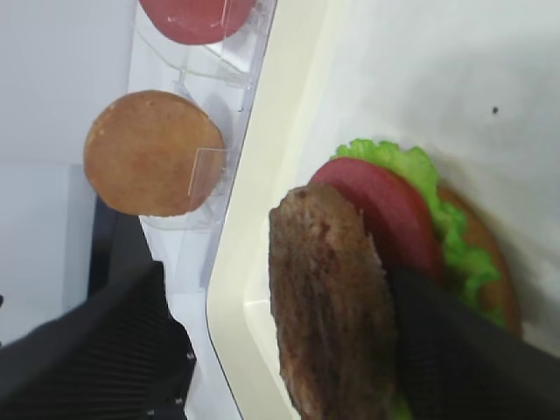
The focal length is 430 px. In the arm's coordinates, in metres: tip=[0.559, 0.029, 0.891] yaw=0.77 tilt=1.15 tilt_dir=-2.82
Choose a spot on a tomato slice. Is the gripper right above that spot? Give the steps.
Tomato slice: at (385, 214)
Going straight down, the gripper lands at: (320, 281)
Offset right in the image: about 0.004 m
Offset up in the image: about 0.020 m
Image right, in the arm's axes = (cos(yaw), sin(yaw)) = (cos(0.77), sin(0.77)) = (0.718, 0.696)
Image up, in the arm's axes = (-sin(yaw), cos(yaw)) = (-0.696, 0.718)
Move = offset right * image right + offset up * image up = 0.004 * (0.718, 0.696) + 0.020 * (-0.696, 0.718) = (-0.011, 0.017) m
Target = tip + move = (0.559, 0.029) + (-0.011, 0.017) = (0.548, 0.046) m
Distance to move = sqrt((-0.011)^2 + 0.017^2) = 0.02025 m
Lined up (within 0.02 m)? 0.02025 >= 0.02, so no
